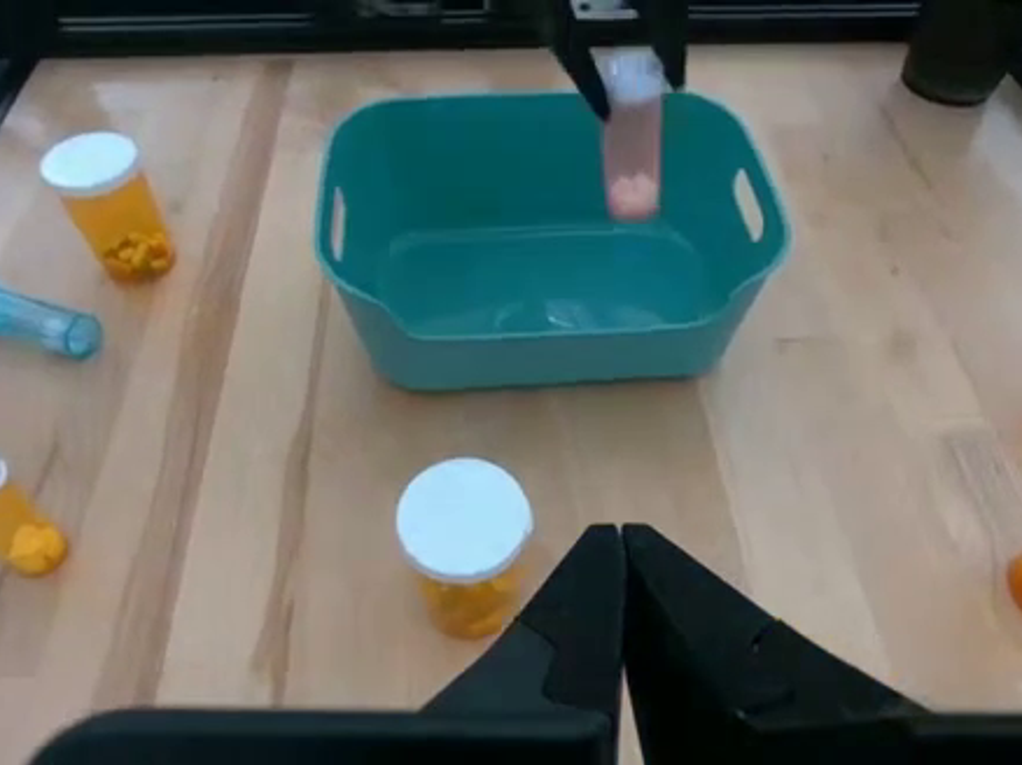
| object width the pink bottle at (x=635, y=73) | 22 mm |
| the pink bottle at (x=635, y=73) max extent | 65 mm |
| lens-to-pink bottle at (x=635, y=73) distance | 275 mm |
| the teal bin depth from viewpoint | 411 mm |
